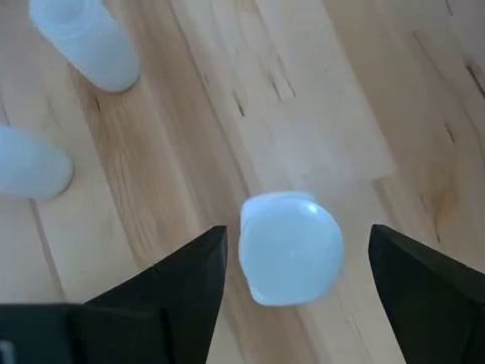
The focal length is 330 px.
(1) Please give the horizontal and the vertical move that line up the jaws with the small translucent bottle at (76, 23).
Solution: Left 10.1 cm, up 7.3 cm
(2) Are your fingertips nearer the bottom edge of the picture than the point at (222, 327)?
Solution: No
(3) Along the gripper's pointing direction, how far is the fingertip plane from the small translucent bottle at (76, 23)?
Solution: ~7.2 cm
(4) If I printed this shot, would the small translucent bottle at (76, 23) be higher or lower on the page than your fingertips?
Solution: Higher
